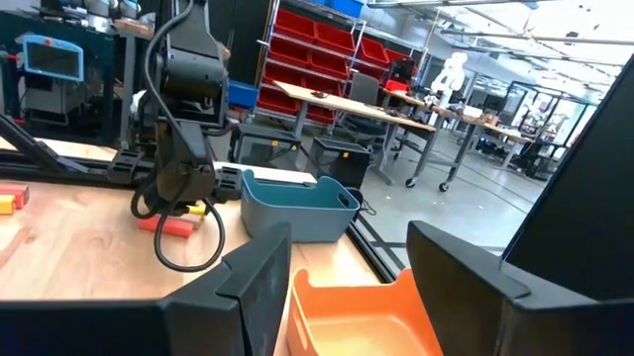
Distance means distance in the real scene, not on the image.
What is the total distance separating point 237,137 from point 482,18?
15.240ft

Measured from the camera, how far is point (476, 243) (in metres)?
2.88

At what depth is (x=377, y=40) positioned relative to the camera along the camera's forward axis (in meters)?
4.73

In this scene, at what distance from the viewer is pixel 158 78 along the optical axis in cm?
34.4

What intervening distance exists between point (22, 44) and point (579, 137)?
2.97 metres

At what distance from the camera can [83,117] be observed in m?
2.44

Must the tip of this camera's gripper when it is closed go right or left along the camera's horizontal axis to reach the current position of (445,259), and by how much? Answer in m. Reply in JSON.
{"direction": "right", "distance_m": 0.021}

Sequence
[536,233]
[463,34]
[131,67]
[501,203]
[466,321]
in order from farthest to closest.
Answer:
[463,34]
[501,203]
[131,67]
[536,233]
[466,321]

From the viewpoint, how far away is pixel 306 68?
3847 millimetres

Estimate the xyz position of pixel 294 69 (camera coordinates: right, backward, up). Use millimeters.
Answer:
(-292, -3849, 1326)

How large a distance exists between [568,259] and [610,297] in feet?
0.55

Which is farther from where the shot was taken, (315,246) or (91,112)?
(91,112)

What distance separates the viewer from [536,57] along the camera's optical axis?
4885mm

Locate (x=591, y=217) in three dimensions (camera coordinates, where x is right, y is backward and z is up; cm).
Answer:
(94.9, -110.2, -13.0)

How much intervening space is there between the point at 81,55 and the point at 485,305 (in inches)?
102.96

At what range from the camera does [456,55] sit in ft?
11.19

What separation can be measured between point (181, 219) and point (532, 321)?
52.4 centimetres

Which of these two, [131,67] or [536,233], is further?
[131,67]

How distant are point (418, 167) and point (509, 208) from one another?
140.8cm

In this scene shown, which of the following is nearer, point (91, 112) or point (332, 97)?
point (91, 112)

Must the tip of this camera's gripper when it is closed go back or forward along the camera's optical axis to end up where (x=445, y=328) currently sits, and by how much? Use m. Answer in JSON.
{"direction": "back", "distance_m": 0.028}

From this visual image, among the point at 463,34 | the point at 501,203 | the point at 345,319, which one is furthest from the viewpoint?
the point at 463,34

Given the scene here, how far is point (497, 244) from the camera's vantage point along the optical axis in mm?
2982

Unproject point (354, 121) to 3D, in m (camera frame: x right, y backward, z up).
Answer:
(0.456, -4.157, 0.761)

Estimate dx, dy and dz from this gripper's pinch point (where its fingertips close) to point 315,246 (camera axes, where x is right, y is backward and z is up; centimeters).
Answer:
(-1.7, -45.7, -10.0)

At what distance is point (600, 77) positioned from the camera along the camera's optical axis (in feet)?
15.61

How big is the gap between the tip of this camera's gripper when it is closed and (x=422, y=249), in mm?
26
